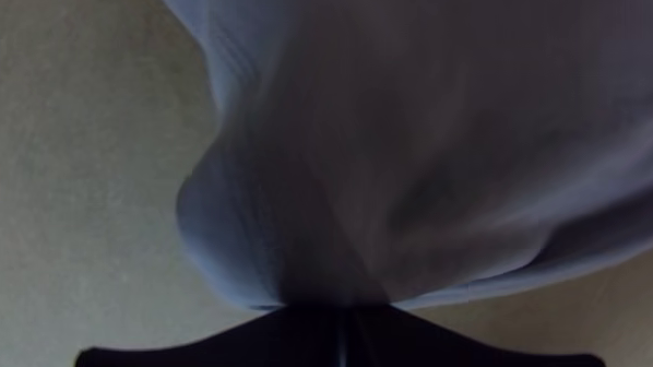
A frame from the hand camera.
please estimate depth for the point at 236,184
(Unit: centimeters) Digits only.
9.9
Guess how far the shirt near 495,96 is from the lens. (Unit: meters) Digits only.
0.095
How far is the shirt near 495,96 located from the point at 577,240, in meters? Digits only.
0.062
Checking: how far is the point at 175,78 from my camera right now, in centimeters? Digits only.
9.7
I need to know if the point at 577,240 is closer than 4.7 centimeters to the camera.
no
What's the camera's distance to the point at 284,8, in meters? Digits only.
0.087
